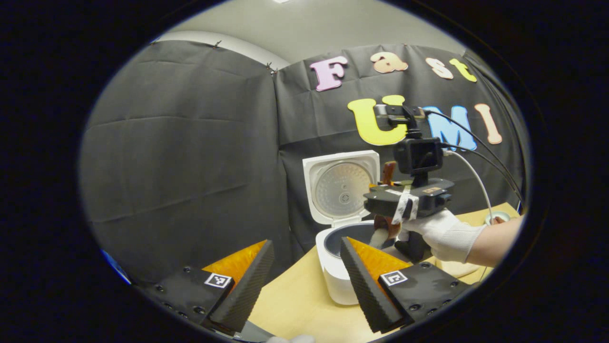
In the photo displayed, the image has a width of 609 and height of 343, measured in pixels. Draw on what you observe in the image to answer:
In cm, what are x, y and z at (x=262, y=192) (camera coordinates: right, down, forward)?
(-25.8, 13.3, 88.7)

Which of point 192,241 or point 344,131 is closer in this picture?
point 192,241

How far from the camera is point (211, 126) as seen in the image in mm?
654

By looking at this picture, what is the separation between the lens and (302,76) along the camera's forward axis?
1.004 metres

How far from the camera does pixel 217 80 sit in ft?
2.156

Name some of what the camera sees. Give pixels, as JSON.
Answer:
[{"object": "dark wooden spoon", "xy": [389, 172]}, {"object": "white rice cooker", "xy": [338, 278]}, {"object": "table", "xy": [295, 300]}]

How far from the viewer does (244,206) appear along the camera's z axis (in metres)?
0.776

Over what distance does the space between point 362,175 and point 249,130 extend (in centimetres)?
72.3

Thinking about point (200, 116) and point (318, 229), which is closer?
point (200, 116)

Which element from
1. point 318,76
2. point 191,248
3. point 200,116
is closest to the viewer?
point 191,248

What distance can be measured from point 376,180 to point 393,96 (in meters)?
0.658

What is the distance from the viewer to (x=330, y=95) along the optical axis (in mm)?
909

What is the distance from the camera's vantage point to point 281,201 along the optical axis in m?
0.999

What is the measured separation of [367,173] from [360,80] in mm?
804

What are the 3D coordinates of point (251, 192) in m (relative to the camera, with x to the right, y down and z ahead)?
(-0.305, 0.129, 0.829)

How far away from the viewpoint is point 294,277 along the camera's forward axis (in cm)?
43.2

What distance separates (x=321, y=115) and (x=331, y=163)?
624mm

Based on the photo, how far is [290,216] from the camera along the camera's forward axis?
1.067m
